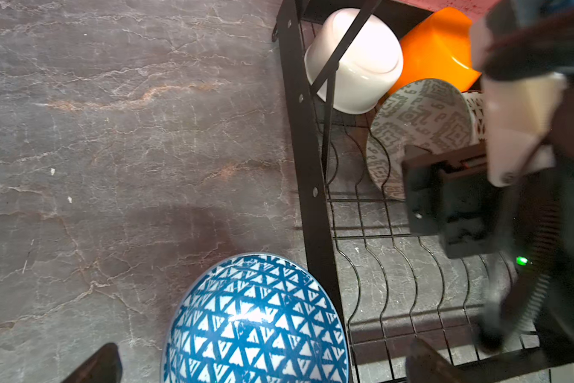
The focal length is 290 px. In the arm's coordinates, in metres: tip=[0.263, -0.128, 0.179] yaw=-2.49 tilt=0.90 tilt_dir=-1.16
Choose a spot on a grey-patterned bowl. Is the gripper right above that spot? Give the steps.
Grey-patterned bowl: at (421, 116)
Where the gripper would land: (214, 342)
Error right in the image: about 0.224 m
Error up in the image: about 0.213 m
Image right, in the arm's axes = (cos(yaw), sin(yaw)) = (cos(-2.49), sin(-2.49)) = (-0.795, -0.606)
Image up, in the arm's axes = (-sin(yaw), cos(yaw)) = (0.606, -0.795)
Move = error right * image right + error up * image up = 0.224 * (-0.795, -0.606) + 0.213 * (0.606, -0.795) = (-0.049, -0.305) m
New position = tip + move = (0.263, -0.128) + (-0.049, -0.305) = (0.214, -0.433) m
Length of the move = sqrt((-0.049)^2 + (-0.305)^2) = 0.309 m
Lined up (within 0.02 m)? 0.309 >= 0.02, so no
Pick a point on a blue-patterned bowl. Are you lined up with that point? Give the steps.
Blue-patterned bowl: at (254, 360)
Where the gripper would land: (214, 342)
Error right in the image: about 0.026 m
Error up in the image: about -0.010 m
Image right, in the arm's axes = (cos(yaw), sin(yaw)) = (cos(-2.49), sin(-2.49)) = (-0.795, -0.606)
Image up, in the arm's axes = (-sin(yaw), cos(yaw)) = (0.606, -0.795)
Move = error right * image right + error up * image up = 0.026 * (-0.795, -0.606) + (-0.010) * (0.606, -0.795) = (-0.027, -0.008) m
New position = tip + move = (0.263, -0.128) + (-0.027, -0.008) = (0.236, -0.136) m
Length of the move = sqrt((-0.027)^2 + (-0.008)^2) = 0.028 m
Lined up (within 0.02 m)? 0.028 >= 0.02, so no
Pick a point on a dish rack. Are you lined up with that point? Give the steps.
Dish rack: at (401, 293)
Where the gripper would land: (214, 342)
Error right in the image: about 0.209 m
Error up in the image: about 0.038 m
Image right, in the arm's axes = (cos(yaw), sin(yaw)) = (cos(-2.49), sin(-2.49)) = (-0.795, -0.606)
Image up, in the arm's axes = (-sin(yaw), cos(yaw)) = (0.606, -0.795)
Move = error right * image right + error up * image up = 0.209 * (-0.795, -0.606) + 0.038 * (0.606, -0.795) = (-0.143, -0.157) m
New position = tip + move = (0.263, -0.128) + (-0.143, -0.157) = (0.120, -0.285) m
Length of the move = sqrt((-0.143)^2 + (-0.157)^2) = 0.212 m
Lined up (within 0.02 m)? 0.212 >= 0.02, so no
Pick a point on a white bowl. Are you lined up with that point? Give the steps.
White bowl: at (370, 67)
Where the gripper would land: (214, 342)
Error right in the image: about 0.148 m
Error up in the image: about 0.244 m
Image right, in the arm's axes = (cos(yaw), sin(yaw)) = (cos(-2.49), sin(-2.49)) = (-0.795, -0.606)
Image up, in the arm's axes = (-sin(yaw), cos(yaw)) = (0.606, -0.795)
Move = error right * image right + error up * image up = 0.148 * (-0.795, -0.606) + 0.244 * (0.606, -0.795) = (0.030, -0.284) m
New position = tip + move = (0.263, -0.128) + (0.030, -0.284) = (0.293, -0.412) m
Length of the move = sqrt(0.030^2 + (-0.284)^2) = 0.286 m
Lined up (within 0.02 m)? 0.286 >= 0.02, so no
